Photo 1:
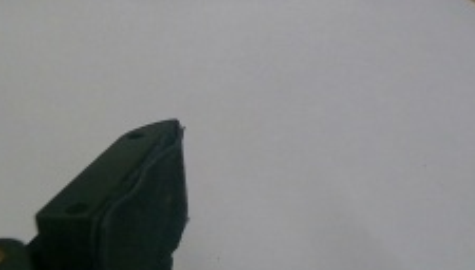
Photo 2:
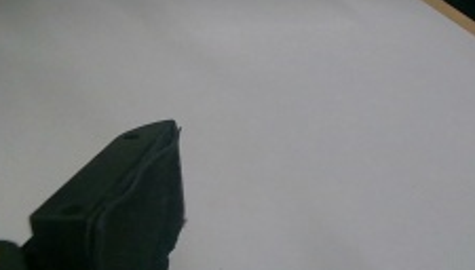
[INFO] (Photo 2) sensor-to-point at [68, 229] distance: 6.6 centimetres
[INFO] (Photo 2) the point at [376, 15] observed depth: 41.9 centimetres
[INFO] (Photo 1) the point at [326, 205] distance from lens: 20.1 centimetres
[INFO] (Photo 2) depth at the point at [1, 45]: 26.9 centimetres
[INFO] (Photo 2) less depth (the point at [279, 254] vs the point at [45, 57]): the point at [279, 254]
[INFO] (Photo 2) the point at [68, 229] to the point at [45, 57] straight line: 22.4 centimetres
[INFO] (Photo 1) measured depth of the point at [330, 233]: 19.1 centimetres
